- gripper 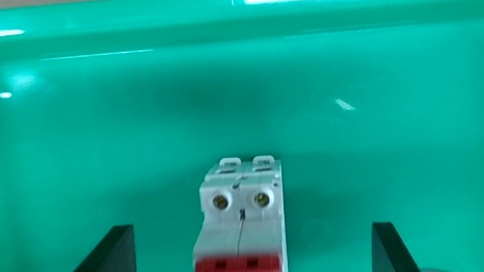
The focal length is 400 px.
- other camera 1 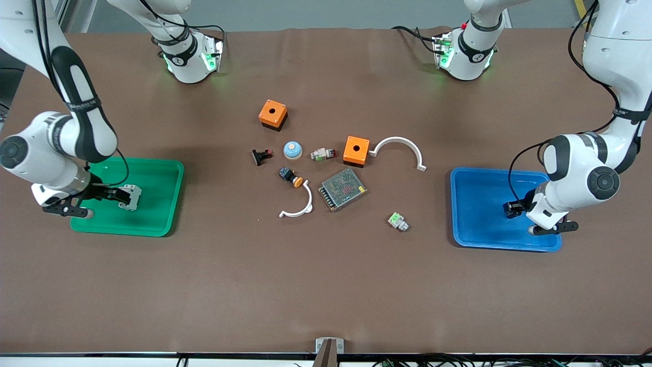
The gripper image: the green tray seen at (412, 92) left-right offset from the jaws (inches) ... right 3.2
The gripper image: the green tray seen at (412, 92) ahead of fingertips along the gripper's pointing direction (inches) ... 2.0
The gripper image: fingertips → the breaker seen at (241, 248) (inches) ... 0.4
